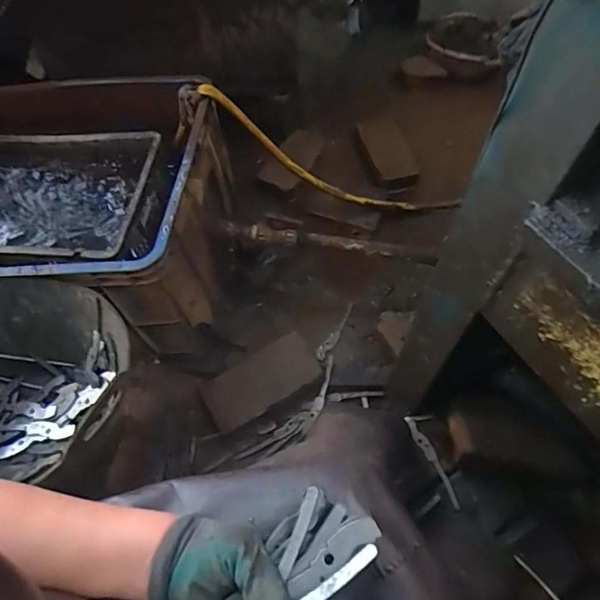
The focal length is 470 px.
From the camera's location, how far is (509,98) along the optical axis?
386mm

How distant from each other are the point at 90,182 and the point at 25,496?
828 millimetres

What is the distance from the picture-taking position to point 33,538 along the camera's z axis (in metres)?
0.356

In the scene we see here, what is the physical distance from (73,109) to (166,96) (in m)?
0.252

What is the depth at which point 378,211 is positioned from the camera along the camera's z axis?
1263mm

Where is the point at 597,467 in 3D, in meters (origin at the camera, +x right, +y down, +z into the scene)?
(0.527, 0.297, 0.824)

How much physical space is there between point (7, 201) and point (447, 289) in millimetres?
991

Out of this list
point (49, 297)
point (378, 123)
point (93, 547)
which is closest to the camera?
point (93, 547)

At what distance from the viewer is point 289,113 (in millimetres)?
1402

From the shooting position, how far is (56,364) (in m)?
0.846

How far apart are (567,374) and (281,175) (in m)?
0.989

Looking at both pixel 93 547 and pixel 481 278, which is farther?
pixel 481 278

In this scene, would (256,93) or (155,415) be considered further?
(256,93)

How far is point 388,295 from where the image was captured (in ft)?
3.706

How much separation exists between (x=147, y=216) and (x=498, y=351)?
0.801 m

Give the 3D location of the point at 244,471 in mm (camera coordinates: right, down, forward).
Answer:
(-57, 175, 475)

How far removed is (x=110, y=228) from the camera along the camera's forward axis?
96.0cm

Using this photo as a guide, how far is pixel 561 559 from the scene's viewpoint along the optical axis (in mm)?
761

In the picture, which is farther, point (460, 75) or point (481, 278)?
point (460, 75)

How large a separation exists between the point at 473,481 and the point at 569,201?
639 millimetres

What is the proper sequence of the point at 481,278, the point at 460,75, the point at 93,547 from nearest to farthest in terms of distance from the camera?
the point at 93,547, the point at 481,278, the point at 460,75

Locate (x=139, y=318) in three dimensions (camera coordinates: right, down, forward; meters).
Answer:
(-0.288, 0.033, 0.833)

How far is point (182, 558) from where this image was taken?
0.373 meters
